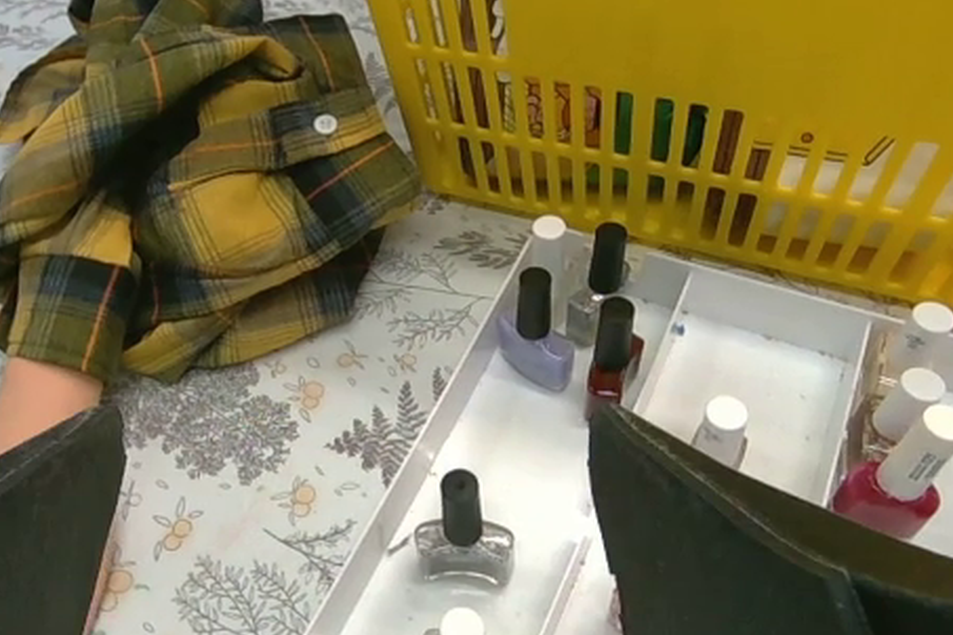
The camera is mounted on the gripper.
Question: How far do I need to slide sideways to line up with the white tray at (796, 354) in mm?
Answer: right by 213

Question: what's the side-to-side gap from the fingers to the round white cap at (918, 390)
Measure in mm.
Answer: right by 212

Question: What's the camera's distance to the white tray in mm? Leave out the unit.
Answer: 400

Question: Measured only along the gripper's pointing direction, how far away from the fingertips is the round white cap at (918, 390) in mm? Leave out the unit.
Answer: 98

